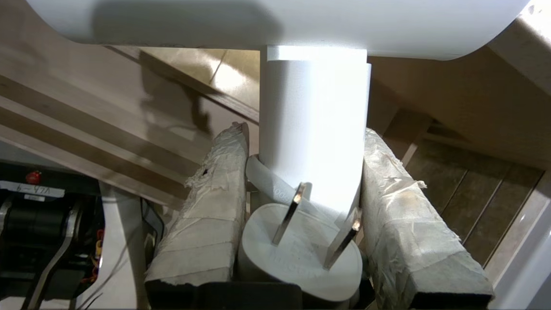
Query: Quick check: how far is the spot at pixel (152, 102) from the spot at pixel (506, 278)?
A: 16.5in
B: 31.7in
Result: B
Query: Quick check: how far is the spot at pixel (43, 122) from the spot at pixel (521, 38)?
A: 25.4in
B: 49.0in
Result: A
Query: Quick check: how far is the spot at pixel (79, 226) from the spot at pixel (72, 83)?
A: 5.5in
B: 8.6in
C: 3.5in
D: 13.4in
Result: D
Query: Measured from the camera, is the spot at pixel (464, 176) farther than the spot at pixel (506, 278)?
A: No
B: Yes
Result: B
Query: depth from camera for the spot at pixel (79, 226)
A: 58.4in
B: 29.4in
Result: B
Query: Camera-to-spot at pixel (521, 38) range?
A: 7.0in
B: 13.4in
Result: A
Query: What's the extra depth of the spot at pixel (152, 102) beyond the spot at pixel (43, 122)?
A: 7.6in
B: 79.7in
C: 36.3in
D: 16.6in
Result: A
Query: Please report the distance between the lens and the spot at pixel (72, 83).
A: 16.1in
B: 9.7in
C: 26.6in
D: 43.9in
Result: C
